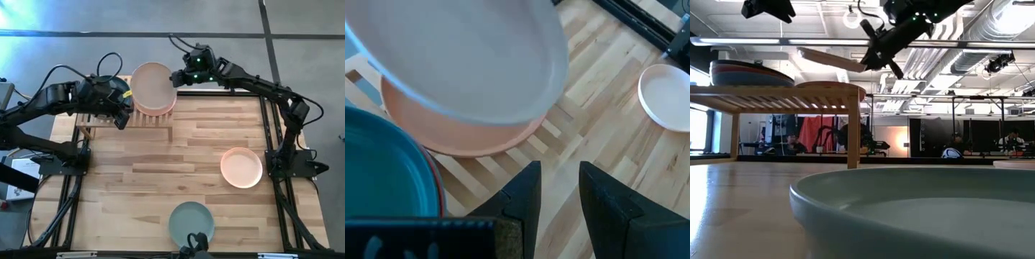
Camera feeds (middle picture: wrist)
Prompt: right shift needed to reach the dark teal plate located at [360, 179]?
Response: No.

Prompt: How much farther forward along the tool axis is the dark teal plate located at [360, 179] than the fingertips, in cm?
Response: ~6.4 cm.

